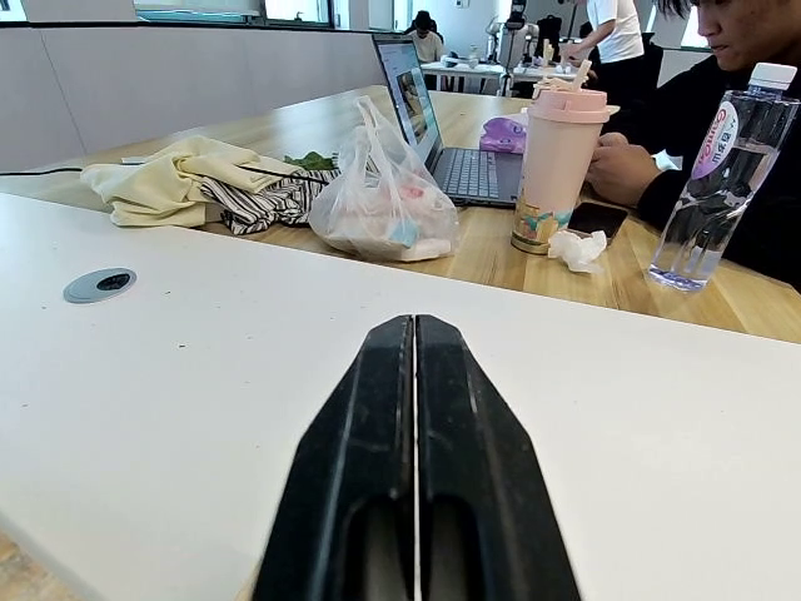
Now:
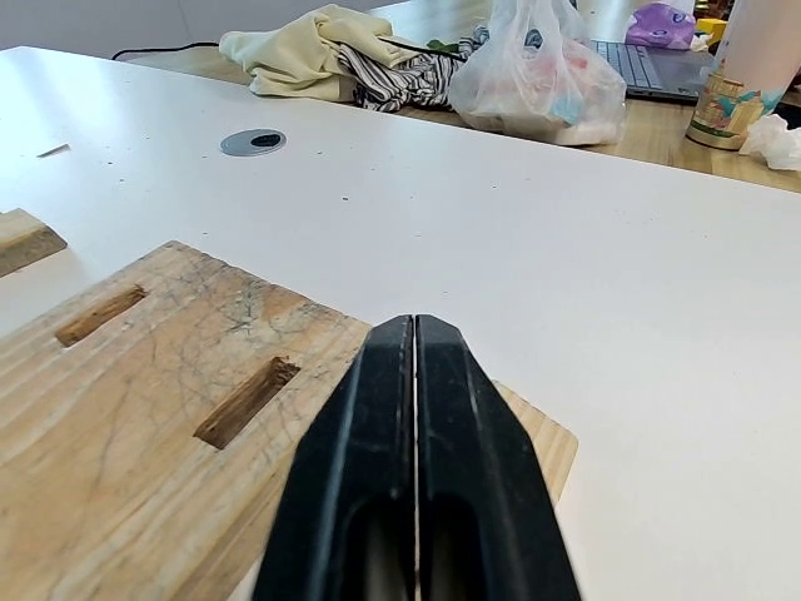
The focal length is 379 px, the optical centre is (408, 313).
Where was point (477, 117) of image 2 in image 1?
[332, 240]
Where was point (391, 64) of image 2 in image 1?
[256, 190]
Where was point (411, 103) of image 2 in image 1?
[279, 221]
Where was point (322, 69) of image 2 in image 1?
[185, 199]
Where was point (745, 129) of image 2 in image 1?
[547, 240]
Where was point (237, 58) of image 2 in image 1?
[97, 190]
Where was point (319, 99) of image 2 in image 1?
[182, 226]
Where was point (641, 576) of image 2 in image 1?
out of view
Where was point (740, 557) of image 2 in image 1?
out of view
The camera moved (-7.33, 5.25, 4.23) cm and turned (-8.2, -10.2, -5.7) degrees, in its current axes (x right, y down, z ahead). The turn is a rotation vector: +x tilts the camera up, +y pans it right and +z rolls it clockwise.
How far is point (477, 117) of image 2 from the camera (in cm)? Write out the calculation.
In image 1: (332, 240)
Lens distortion: small
Corrected for the turn = (332, 240) rotated by (8.2, 10.2, 5.7) degrees = (409, 180)
Shift in x = 409 − 477 = -68 px
Pixels from centre = 409 − 408 = 1 px
Depth = (focal length × move right − pixels from centre × move ahead) ÷ shift = (379 × (-7.33) − 1 × 4.23) ÷ (-68) = (-2778.07 − 4.23) ÷ (-68) = -2782.3 ÷ (-68) = 40.9 cm
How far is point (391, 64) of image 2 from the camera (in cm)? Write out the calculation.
In image 1: (256, 190)
Lens distortion: small
Corrected for the turn = (256, 190) rotated by (8.2, 10.2, 5.7) degrees = (339, 123)
Shift in y = 123 − 64 = 59 px
Pixels from centre = 123 − 313 = -190 px
Depth = (focal length × move down − pixels from centre × move ahead) ÷ shift = (379 × 5.25 − (-190) × 4.23) ÷ 59 = (1989.75 − (-803.7)) ÷ 59 = 2793.45 ÷ 59 = 47.3 cm
